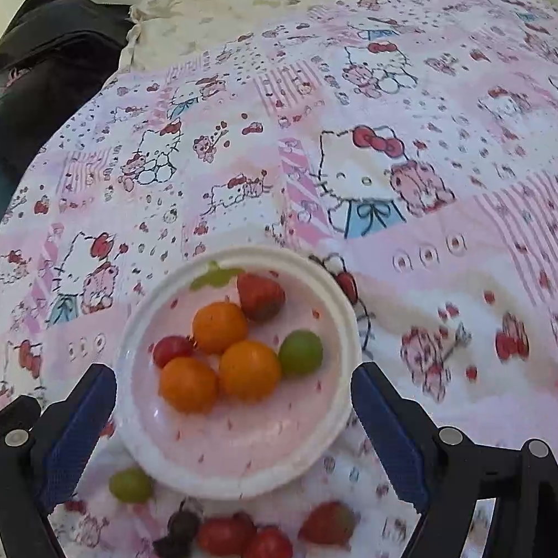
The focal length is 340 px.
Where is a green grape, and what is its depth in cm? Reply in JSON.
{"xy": [301, 352], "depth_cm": 22.2}
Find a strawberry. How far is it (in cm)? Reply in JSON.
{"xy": [329, 523], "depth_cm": 15.2}
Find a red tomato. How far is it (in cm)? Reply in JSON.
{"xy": [171, 349], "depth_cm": 26.0}
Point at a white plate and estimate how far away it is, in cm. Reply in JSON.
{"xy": [336, 307], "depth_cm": 23.1}
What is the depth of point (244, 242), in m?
0.295
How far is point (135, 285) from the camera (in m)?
0.320
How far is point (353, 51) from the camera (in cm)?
37.5
